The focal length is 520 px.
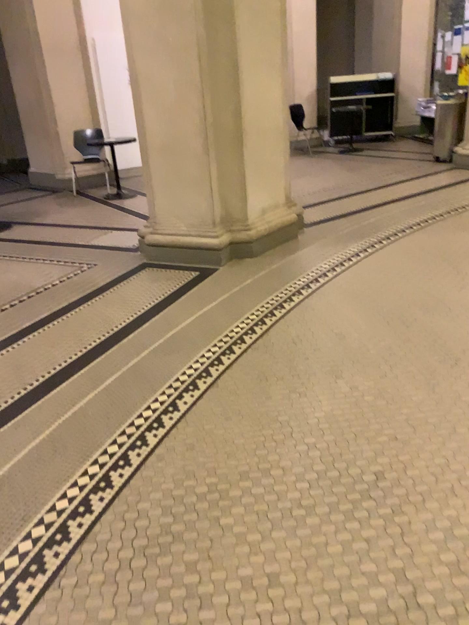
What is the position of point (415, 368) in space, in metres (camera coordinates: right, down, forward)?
(0.85, 0.30, 2.43)

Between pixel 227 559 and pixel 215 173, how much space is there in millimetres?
3021

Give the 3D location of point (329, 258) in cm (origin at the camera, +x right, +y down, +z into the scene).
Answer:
(73, -35, 391)

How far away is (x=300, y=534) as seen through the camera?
1.61 meters

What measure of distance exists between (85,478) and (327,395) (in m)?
1.06

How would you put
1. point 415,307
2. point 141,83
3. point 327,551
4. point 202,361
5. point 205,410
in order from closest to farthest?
point 327,551 < point 205,410 < point 202,361 < point 415,307 < point 141,83

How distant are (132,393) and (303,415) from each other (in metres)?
0.81

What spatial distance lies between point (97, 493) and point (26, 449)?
45 centimetres

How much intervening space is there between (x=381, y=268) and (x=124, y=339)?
1.87 meters

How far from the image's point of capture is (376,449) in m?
1.94

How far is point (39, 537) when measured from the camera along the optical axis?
1.67 m

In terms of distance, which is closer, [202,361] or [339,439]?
[339,439]

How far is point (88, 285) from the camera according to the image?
3762 millimetres

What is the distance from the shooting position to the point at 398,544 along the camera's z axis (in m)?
1.55

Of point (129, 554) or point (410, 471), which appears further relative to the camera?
point (410, 471)

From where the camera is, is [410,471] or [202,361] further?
[202,361]

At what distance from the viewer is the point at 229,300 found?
10.9 feet

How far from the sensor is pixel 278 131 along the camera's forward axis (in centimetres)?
448

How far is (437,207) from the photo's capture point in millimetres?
4992

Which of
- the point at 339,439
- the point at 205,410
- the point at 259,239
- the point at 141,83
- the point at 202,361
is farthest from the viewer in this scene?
the point at 259,239

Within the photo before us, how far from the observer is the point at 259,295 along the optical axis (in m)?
3.34

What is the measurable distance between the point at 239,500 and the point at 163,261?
2627 millimetres

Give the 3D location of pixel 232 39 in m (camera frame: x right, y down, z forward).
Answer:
(-0.01, -1.89, 3.67)
